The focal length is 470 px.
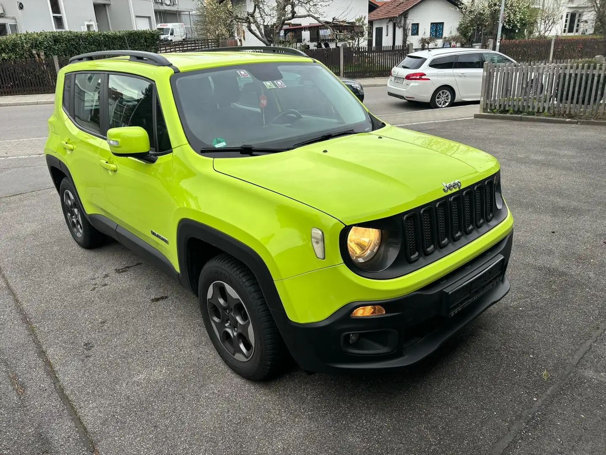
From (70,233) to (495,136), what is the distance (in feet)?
25.6

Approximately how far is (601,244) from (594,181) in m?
2.23

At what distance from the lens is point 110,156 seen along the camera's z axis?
12.2ft

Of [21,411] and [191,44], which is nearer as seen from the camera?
[21,411]

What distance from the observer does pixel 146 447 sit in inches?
98.0

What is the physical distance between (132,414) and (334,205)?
67.1 inches

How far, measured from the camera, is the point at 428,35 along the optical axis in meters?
38.1

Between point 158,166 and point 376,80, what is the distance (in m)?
21.3

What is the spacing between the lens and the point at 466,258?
2586mm

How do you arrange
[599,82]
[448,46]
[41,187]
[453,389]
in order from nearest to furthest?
[453,389] → [41,187] → [599,82] → [448,46]

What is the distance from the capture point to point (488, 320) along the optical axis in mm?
3416

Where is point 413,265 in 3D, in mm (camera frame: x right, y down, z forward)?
(560, 190, 2383)

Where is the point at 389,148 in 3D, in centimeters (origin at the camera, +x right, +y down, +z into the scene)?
(55, -51, 303)

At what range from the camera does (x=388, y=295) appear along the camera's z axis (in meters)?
2.24

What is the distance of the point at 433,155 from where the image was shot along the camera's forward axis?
9.56 feet

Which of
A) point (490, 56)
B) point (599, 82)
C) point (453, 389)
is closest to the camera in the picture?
point (453, 389)

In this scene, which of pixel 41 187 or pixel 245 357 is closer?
pixel 245 357

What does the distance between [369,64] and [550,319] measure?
22.2m

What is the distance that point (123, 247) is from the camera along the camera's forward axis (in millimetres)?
5141

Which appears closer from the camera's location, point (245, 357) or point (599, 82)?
point (245, 357)

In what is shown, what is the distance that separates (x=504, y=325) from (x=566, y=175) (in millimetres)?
4216

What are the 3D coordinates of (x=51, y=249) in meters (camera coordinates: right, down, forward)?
(-2.73, 0.24, 5.12)

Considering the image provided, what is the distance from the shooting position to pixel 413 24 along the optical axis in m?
38.1
